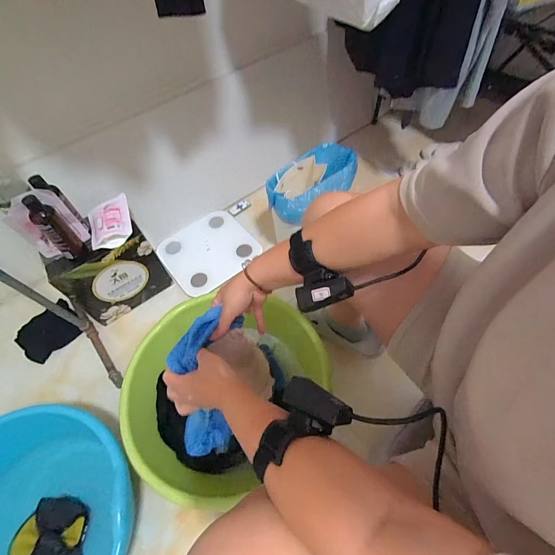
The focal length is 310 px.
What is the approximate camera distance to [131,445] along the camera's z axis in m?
0.622

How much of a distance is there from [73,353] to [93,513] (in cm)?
40.7

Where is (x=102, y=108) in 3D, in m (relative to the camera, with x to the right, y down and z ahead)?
(-0.496, -0.476, 0.873)

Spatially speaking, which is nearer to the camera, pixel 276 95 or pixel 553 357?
pixel 553 357

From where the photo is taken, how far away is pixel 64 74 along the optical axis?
29.58 inches

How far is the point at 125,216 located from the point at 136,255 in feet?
0.354

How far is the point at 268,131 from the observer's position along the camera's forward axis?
51.39 inches

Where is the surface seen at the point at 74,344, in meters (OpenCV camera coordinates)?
(-0.595, 0.197, 0.903)

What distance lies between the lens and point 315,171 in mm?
882

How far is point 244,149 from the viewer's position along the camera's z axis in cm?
131.2

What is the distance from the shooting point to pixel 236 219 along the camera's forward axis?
1.150 meters

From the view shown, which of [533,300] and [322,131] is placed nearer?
[533,300]

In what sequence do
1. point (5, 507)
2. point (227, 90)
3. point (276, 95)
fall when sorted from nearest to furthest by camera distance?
point (5, 507) < point (227, 90) < point (276, 95)

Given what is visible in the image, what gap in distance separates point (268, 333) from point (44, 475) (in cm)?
61.6

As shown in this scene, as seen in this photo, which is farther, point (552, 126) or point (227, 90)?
point (227, 90)

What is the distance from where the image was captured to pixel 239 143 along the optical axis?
1275 mm

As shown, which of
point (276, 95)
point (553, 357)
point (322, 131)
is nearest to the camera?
point (553, 357)

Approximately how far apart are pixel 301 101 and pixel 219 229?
0.636 meters

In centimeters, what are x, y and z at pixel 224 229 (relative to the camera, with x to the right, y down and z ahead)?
(-19.2, -17.2, 111.5)

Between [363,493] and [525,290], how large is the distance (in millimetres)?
194

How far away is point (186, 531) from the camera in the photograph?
0.672 metres

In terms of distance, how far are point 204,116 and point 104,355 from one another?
0.843m

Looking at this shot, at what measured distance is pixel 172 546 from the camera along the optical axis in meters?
0.650
